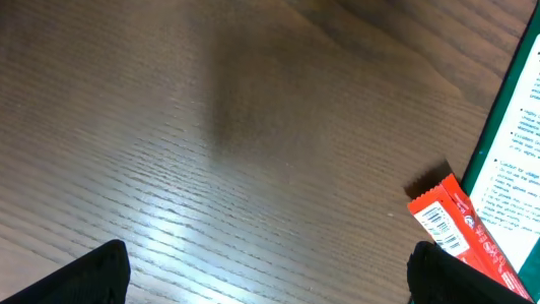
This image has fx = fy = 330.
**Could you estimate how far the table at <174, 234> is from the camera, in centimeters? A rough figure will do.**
20 centimeters

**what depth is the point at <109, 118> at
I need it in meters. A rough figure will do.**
0.19 meters

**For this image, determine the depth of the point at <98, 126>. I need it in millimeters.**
189 millimeters

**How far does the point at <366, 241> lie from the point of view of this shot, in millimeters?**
208 millimeters

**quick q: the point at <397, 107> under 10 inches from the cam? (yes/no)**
yes

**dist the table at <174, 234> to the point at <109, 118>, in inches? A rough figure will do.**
3 inches

